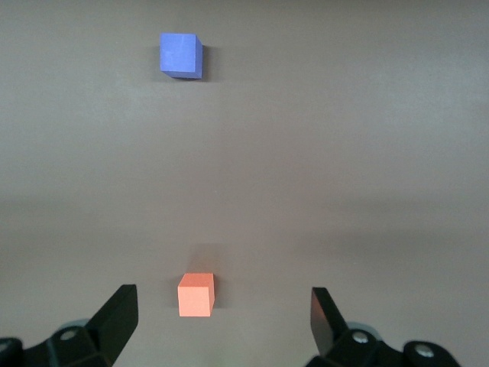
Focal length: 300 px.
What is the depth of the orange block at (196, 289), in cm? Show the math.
True span: about 8.4 cm
Edge pixels: (196, 273), (196, 316)
Apparent span = 316 - 273 = 43 px
Distance = focal length * true span / apparent span = 300 * 8.4 / 43 = 58.6 cm
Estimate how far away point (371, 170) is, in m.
0.570
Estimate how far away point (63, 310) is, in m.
0.648
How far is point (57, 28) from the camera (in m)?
0.543
